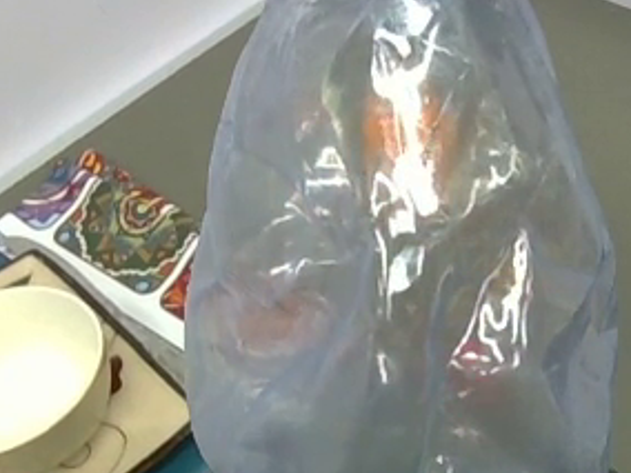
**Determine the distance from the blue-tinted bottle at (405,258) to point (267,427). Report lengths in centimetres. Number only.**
2.4

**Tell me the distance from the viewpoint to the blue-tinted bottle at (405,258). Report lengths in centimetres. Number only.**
9.0

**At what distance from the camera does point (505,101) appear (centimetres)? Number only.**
9.6

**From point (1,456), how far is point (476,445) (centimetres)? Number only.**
42.6

